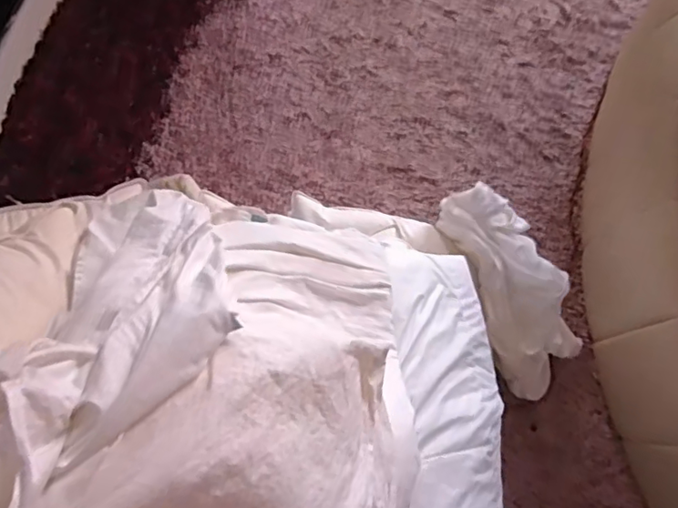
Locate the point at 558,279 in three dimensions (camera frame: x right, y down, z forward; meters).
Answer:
(0.386, 0.046, 0.985)

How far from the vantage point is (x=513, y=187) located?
124.0 centimetres

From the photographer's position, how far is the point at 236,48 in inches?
53.96

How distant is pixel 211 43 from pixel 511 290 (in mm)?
909

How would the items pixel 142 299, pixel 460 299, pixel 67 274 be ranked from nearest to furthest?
1. pixel 142 299
2. pixel 67 274
3. pixel 460 299

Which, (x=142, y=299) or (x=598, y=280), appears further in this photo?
(x=598, y=280)

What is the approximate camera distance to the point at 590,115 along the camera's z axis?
1268 millimetres

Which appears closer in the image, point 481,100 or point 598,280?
point 598,280

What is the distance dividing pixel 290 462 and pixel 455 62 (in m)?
1.061

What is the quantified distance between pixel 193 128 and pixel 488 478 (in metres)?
0.966

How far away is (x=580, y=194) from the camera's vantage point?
3.995ft

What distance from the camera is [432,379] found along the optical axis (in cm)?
84.3

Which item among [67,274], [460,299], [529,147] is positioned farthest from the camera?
[529,147]

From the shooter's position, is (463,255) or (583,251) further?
(583,251)

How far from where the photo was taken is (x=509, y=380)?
3.597 ft

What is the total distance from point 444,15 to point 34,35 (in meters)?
0.979

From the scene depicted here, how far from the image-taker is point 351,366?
2.148ft

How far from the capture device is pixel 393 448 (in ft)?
2.272

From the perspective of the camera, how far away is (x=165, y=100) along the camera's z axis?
133.9 centimetres

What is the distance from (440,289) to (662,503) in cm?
56.7

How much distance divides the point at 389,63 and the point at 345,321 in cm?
78.1

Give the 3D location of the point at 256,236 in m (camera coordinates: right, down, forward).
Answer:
(-0.110, -0.024, 0.771)

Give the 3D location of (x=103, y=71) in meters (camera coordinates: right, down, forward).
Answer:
(-0.549, -0.427, 1.356)
